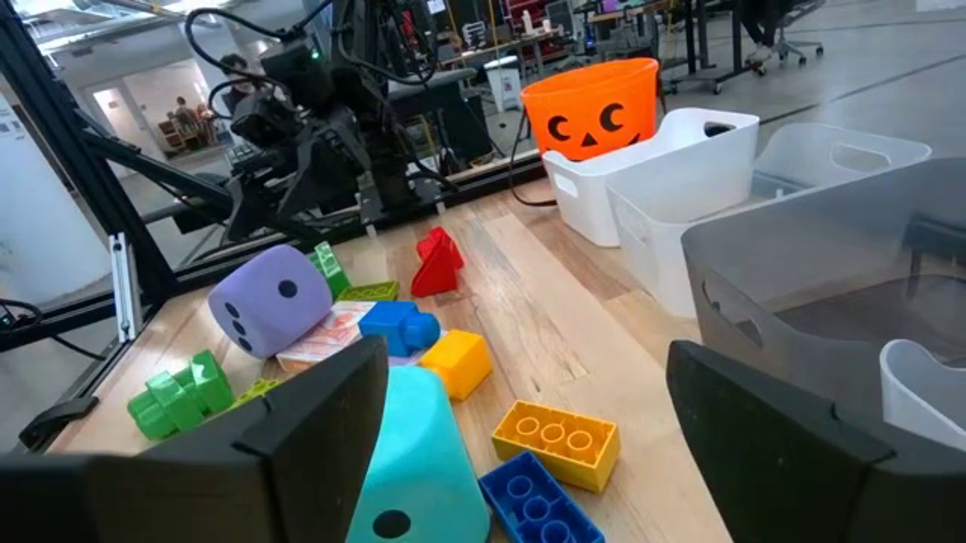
If the picture were mirrored horizontally, on which side of the die at (269, 300) would the yellow brick at (458, 356) show up, right or left? Answer: Left.
If a ripple spread out evenly in all directions from the camera, which object would it pass second, the die at (269, 300) or the blue brick at (538, 513)? Answer: The die.
If every pixel's x is replaced by image width minus x, does the die at (269, 300) then sit to the right or left of the yellow brick at (458, 356)? Answer: Right.
If you index the photo as a matrix with rows counted from the top, does the blue brick at (538, 513) sit in a later row than the die at (269, 300)? Answer: Yes.
